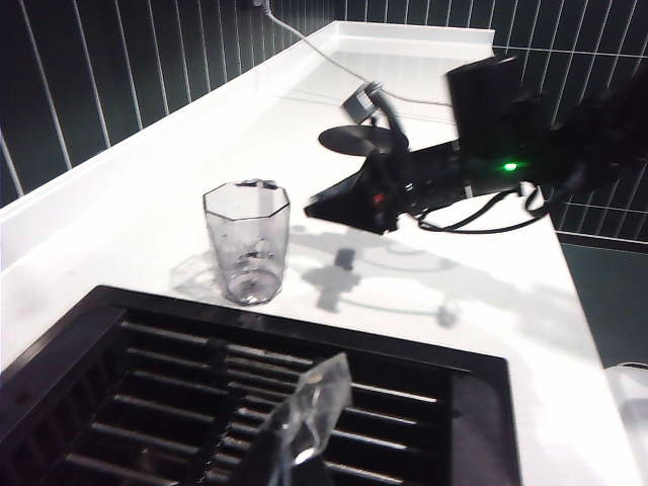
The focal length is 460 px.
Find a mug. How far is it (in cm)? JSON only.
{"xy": [248, 242], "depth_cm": 41.3}
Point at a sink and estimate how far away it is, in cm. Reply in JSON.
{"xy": [476, 406], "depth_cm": 35.5}
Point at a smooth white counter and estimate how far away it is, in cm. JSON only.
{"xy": [486, 294], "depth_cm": 48.5}
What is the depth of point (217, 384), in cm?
43.7
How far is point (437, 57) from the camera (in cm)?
156.5
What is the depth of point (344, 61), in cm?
148.2
